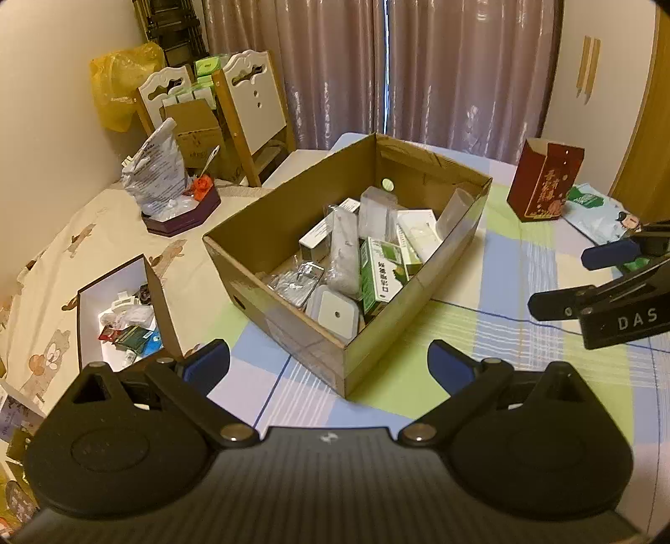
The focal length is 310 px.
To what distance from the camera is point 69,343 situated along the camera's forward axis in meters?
0.690

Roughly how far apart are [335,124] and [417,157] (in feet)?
4.351

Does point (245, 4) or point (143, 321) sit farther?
point (245, 4)

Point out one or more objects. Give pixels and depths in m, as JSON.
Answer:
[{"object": "red paper bag", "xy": [545, 182], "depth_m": 0.441}, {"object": "brown cardboard box", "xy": [293, 218], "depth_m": 0.439}, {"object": "plastic bag", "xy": [179, 209], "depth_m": 0.959}, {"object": "green medicine carton", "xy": [383, 278], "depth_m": 0.385}]

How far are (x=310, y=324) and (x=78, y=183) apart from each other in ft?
4.973

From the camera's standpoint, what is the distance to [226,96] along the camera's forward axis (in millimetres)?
928

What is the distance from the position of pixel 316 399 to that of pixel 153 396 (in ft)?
0.915

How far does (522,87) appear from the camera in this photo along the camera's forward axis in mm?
1081

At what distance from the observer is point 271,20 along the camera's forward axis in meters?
1.256

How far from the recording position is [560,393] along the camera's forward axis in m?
0.069

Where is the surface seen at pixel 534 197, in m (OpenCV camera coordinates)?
(0.373, -0.125, 0.466)

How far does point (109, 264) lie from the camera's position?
2.964 feet

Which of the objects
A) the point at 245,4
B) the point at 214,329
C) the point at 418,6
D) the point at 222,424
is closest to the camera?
the point at 222,424

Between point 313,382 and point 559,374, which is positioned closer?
point 559,374

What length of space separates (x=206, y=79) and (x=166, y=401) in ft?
4.232

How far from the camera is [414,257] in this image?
437 millimetres

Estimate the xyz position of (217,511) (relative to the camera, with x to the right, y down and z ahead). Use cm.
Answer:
(-1.8, 4.0, 3.7)

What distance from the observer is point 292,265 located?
47.1 centimetres
